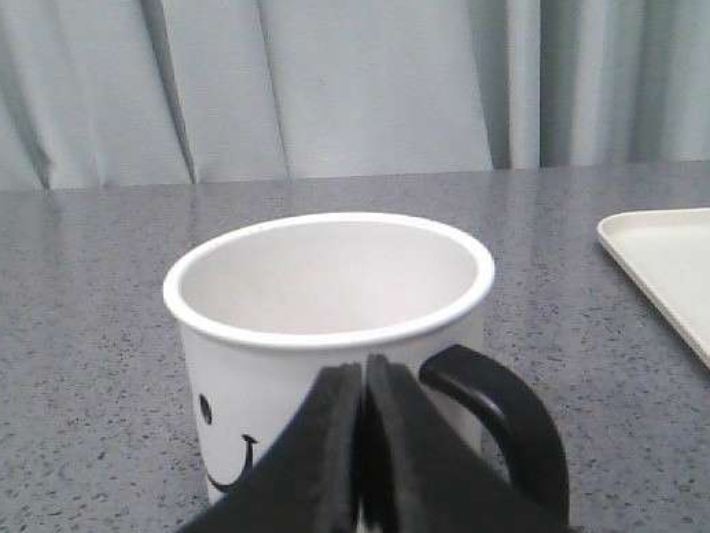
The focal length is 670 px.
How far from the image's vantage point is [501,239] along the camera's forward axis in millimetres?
452

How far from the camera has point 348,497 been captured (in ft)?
0.277

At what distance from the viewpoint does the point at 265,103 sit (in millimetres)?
598

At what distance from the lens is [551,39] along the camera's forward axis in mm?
604

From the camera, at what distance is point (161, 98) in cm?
60.0

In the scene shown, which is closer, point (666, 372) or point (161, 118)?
point (666, 372)

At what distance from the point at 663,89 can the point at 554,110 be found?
99 mm

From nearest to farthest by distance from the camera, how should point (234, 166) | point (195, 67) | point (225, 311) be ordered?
point (225, 311) → point (195, 67) → point (234, 166)

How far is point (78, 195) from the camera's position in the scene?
2.011 feet

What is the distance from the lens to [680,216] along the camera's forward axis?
0.437 metres

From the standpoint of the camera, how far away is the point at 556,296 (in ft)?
1.204

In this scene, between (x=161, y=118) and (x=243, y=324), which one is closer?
(x=243, y=324)

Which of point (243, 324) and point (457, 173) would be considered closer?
point (243, 324)

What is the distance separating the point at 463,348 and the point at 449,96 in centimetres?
45.9

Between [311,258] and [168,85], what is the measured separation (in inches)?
16.79

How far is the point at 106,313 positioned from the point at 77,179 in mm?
305

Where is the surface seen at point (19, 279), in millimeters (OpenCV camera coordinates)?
(-214, 8, 435)

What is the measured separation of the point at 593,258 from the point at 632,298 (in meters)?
0.057

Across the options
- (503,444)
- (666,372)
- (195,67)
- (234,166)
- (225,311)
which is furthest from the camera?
(234,166)

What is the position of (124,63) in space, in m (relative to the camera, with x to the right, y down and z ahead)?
(-0.199, -0.175, 0.583)

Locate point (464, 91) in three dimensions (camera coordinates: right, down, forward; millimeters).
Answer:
(98, -156, 595)

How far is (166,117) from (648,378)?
47.1 cm

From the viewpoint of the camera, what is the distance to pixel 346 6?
0.573m
